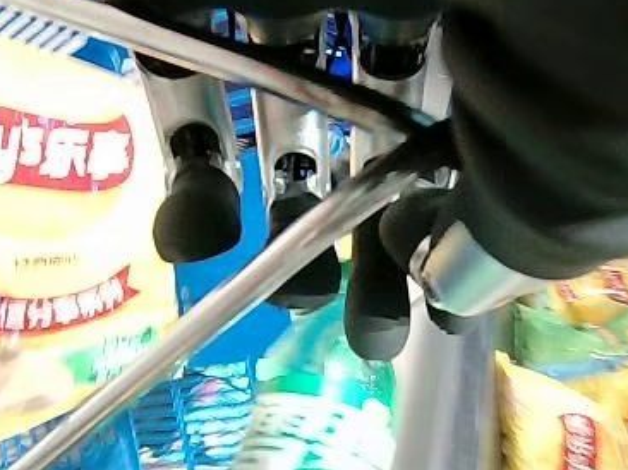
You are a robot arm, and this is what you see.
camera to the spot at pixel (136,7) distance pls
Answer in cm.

8.8

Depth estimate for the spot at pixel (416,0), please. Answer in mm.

75

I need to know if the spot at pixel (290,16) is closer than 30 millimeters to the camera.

No.

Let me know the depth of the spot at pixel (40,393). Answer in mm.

291

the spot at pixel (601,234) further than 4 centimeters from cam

Yes.

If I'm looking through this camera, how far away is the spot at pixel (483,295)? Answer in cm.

9.6

